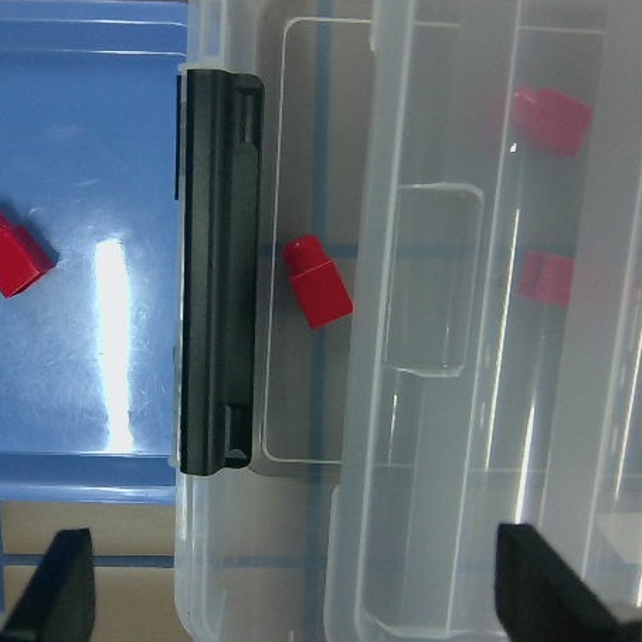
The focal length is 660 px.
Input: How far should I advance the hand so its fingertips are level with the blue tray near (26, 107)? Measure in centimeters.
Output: ~29.9cm
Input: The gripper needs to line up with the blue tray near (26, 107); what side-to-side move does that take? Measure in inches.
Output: left 6.2in
